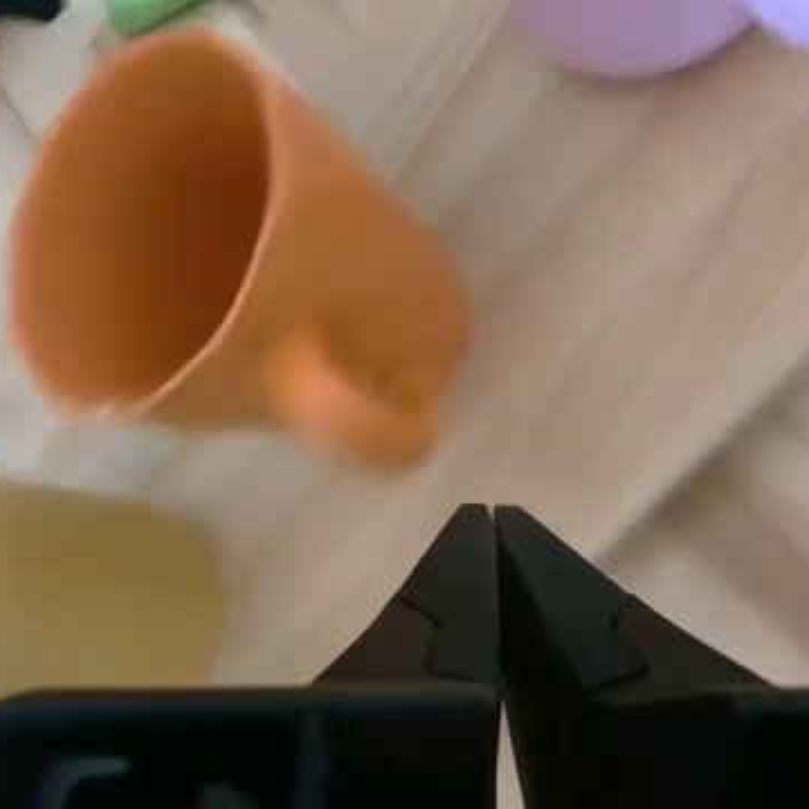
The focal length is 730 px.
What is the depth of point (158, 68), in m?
0.17
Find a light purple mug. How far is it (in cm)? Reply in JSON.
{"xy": [614, 37], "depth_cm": 19.4}
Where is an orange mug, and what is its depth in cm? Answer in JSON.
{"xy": [205, 277], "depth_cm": 21.0}
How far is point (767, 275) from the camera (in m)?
0.17
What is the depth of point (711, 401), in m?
0.17
